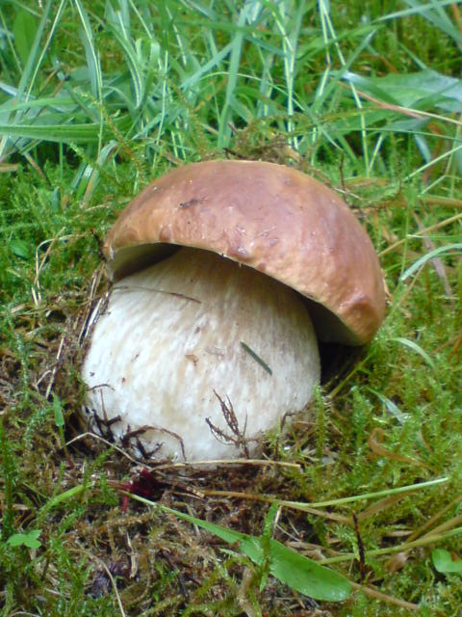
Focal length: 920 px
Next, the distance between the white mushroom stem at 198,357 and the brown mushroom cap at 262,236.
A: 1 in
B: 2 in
B
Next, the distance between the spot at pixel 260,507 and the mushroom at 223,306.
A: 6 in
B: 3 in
B
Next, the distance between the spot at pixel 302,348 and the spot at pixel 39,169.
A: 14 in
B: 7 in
B
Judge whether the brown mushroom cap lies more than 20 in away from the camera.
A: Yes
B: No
B
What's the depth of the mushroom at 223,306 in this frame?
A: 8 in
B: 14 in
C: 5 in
B
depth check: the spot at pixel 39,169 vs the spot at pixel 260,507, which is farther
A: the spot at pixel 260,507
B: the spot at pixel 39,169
B
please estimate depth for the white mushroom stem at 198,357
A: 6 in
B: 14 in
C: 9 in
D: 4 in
B
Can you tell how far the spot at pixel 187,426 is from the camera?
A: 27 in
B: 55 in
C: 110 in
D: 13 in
D
